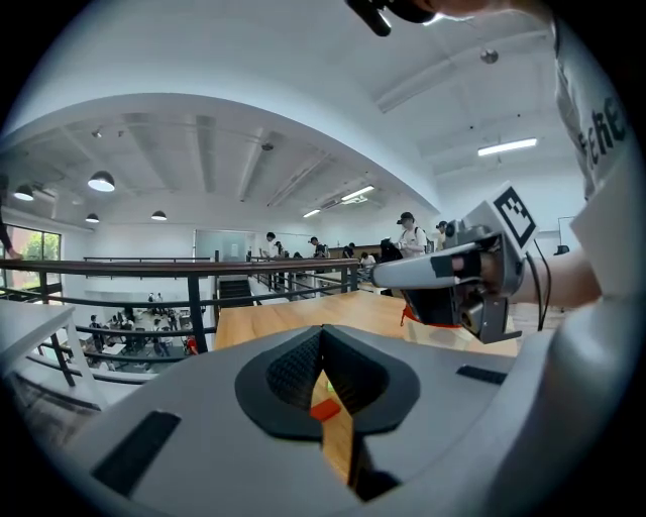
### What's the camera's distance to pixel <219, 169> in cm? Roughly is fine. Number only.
358

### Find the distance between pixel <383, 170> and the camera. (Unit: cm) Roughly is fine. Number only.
175

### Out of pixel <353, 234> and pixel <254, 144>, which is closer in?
pixel <254, 144>

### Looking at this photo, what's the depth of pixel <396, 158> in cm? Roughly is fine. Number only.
196

